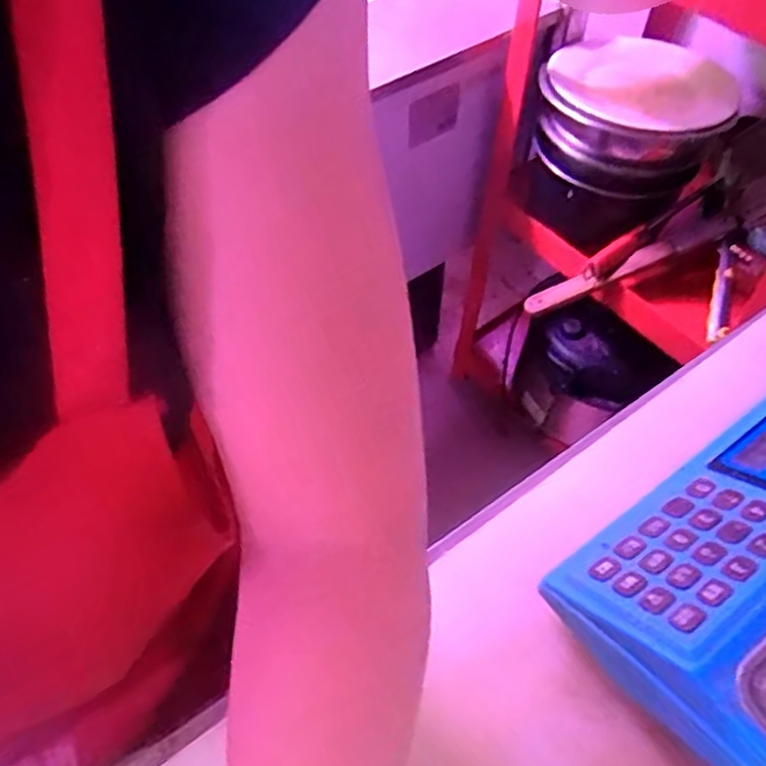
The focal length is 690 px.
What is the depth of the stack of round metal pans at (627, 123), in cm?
94.7
